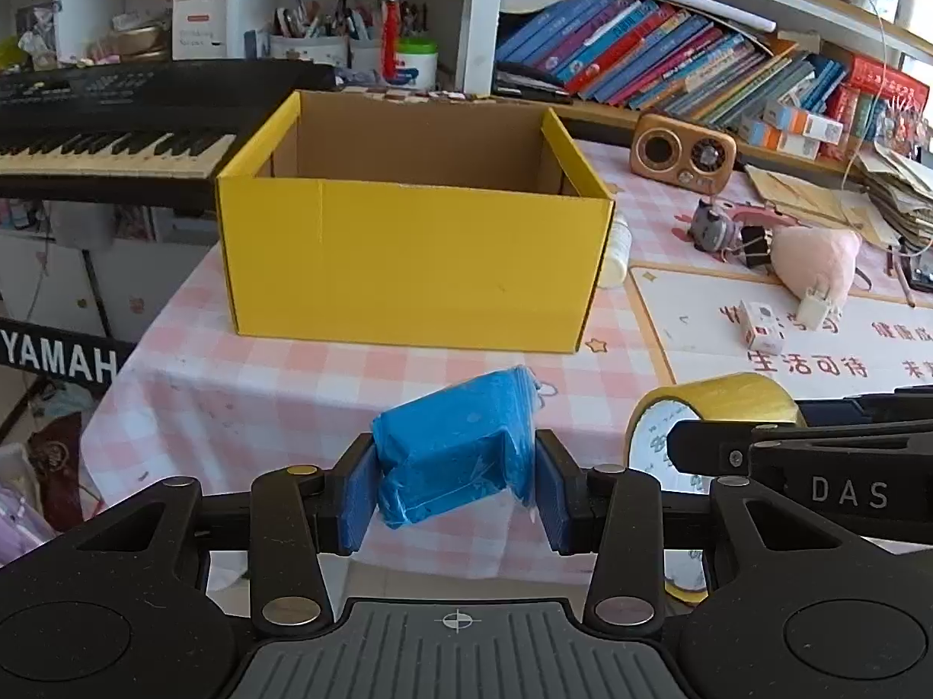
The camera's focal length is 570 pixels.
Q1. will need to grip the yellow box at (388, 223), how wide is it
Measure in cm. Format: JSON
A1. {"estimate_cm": 23.5}

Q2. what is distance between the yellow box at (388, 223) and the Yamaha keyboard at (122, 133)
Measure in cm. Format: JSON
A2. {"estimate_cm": 55.7}

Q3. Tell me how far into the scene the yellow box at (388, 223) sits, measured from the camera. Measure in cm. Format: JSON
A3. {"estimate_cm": 32.5}

